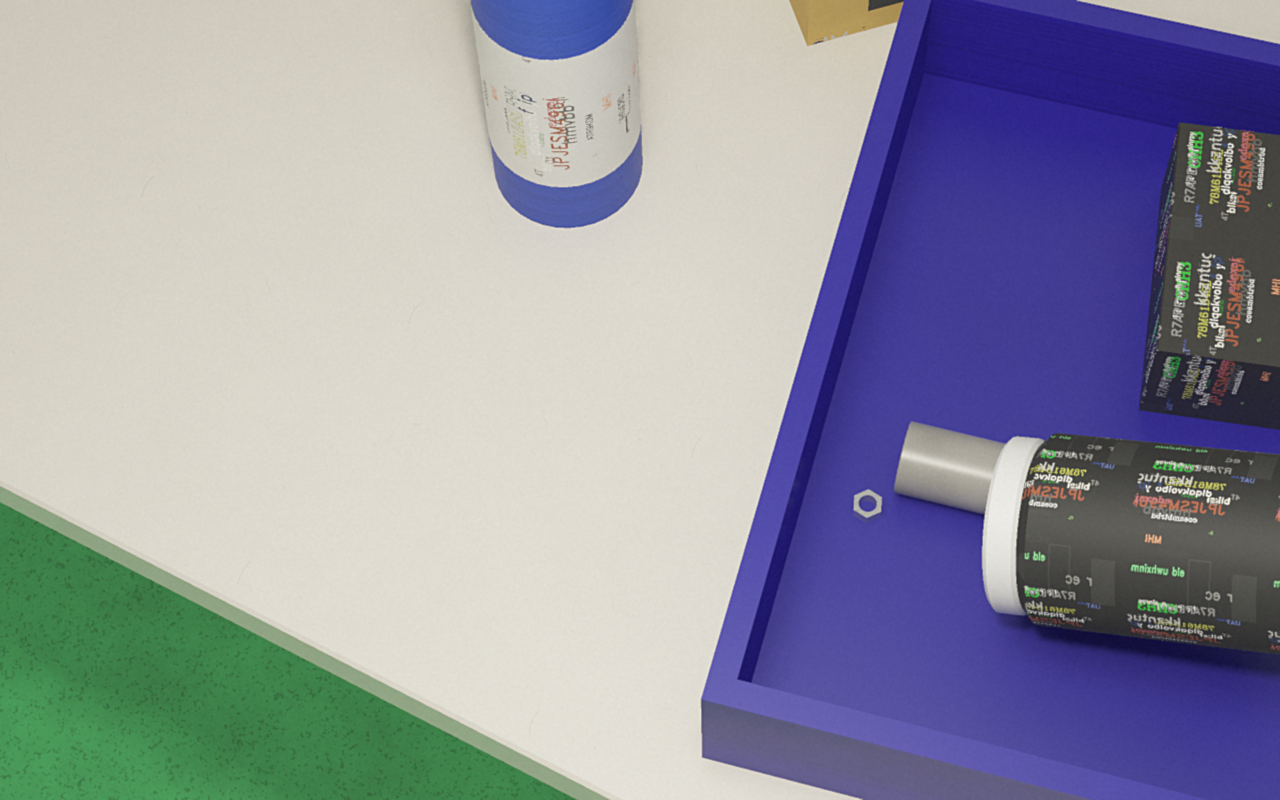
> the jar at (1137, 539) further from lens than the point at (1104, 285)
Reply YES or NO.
NO
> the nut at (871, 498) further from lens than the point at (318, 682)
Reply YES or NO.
NO
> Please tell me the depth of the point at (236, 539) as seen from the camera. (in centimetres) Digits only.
132
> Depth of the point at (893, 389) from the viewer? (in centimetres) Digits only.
134
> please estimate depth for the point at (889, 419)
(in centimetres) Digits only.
134
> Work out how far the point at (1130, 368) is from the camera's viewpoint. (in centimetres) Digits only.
135
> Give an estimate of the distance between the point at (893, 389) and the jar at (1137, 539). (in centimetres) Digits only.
20
